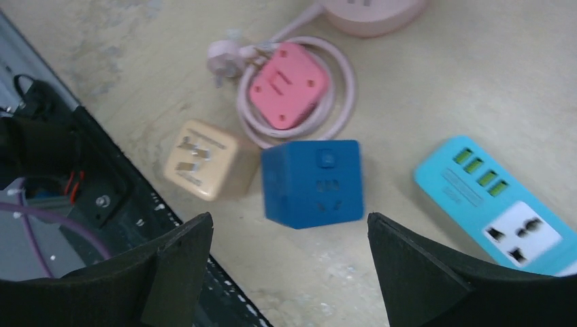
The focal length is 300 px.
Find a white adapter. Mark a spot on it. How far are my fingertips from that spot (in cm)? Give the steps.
Where the fingertips would meet: at (290, 220), depth ≈ 14.8 cm
White adapter: at (213, 160), depth ≈ 23.5 cm
Ahead = object depth − fingertip depth = 23.5 − 14.8 = 8.7 cm
Right of the fingertips ≈ -6.2 cm
Down from the fingertips ≈ -3.2 cm
Total distance = √(ahead² + right² + down²) = √(8.7² + (-6.2)² + (-3.2)²) = 11.2 cm
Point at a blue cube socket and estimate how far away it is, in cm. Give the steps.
Pixel: (311, 168)
Edge pixels: (309, 141), (315, 226)
Span in the image = √((315 − 309)² + (226 − 141)²) = 85 px
True span ≈ 5.7 cm
Distance = focal length × true span / span in the image = 300 × 5.7 / 85 = 20.1 cm
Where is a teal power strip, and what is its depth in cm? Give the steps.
Pixel: (503, 217)
Edge pixels: (477, 242), (525, 188)
Span in the image = √((525 − 477)² + (242 − 188)²) = 72 px
True span ≈ 4.8 cm
Distance = focal length × true span / span in the image = 300 × 4.8 / 72 = 20.0 cm
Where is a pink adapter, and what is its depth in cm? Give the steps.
Pixel: (289, 85)
Edge pixels: (265, 118), (311, 57)
Span in the image = √((311 − 265)² + (118 − 57)²) = 76 px
True span ≈ 6.6 cm
Distance = focal length × true span / span in the image = 300 × 6.6 / 76 = 26.1 cm
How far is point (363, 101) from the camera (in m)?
0.26
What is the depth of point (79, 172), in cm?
33.9
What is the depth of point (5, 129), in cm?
27.0
